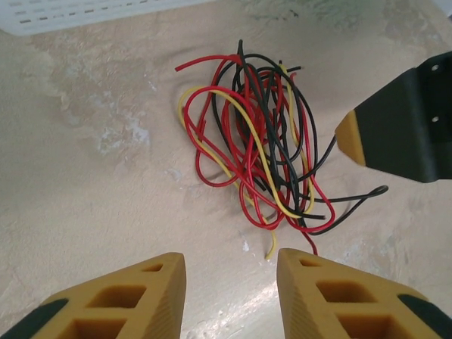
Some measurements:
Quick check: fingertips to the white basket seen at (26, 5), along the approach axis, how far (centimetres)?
12 centimetres from the fingertips.
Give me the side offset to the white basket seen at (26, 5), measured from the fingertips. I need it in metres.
It comes to 0.12 metres left.
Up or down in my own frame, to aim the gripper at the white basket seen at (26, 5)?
Move up.
